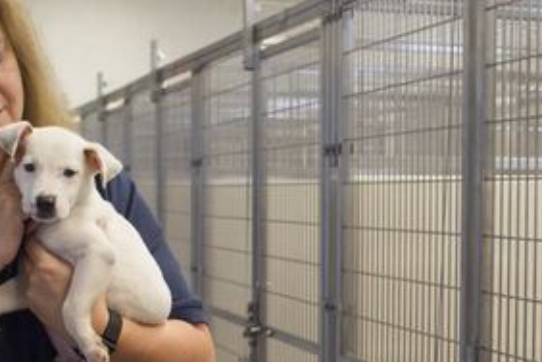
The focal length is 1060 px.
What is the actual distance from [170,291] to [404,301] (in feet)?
2.76

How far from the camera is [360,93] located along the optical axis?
243 centimetres

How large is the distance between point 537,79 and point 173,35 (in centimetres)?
824

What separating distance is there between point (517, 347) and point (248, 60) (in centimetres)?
153

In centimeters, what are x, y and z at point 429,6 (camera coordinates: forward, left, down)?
(218, -32, -35)

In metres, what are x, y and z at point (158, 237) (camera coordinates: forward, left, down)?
(1.59, 0.17, 0.09)

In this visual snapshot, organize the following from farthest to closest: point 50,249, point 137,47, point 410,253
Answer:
point 137,47, point 410,253, point 50,249

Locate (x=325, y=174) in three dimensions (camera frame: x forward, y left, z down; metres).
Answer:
(2.58, -0.13, -0.02)

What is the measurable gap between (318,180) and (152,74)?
5.88ft

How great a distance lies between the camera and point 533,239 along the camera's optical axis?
1771mm

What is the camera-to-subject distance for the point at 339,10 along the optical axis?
2.53m

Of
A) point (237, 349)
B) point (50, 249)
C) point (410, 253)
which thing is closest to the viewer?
point (50, 249)

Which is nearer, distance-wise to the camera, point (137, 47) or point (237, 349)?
point (237, 349)

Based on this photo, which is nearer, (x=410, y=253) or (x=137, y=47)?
(x=410, y=253)

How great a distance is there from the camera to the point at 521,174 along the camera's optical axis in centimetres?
182

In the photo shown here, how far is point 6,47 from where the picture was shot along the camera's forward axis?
1437mm

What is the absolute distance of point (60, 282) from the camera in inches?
55.1

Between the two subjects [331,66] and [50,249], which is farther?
[331,66]

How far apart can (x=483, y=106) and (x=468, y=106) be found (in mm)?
29

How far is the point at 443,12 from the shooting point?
7.04ft

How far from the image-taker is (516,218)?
6.07 feet

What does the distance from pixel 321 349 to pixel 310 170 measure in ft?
1.64

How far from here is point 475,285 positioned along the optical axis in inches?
75.5
